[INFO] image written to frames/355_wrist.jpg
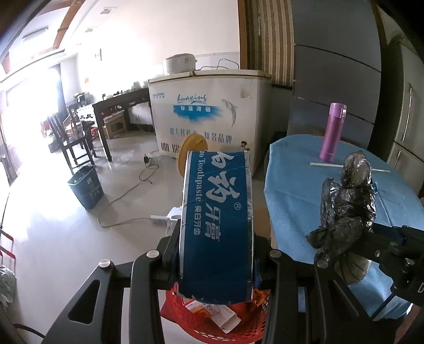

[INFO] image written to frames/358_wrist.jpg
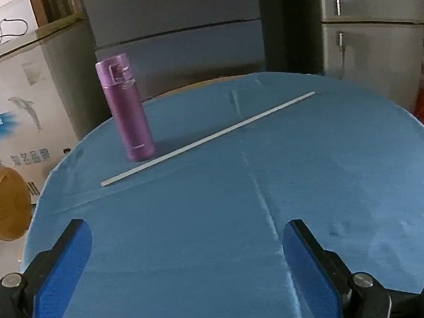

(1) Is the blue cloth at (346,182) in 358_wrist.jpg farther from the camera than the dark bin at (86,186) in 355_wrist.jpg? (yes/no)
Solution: no
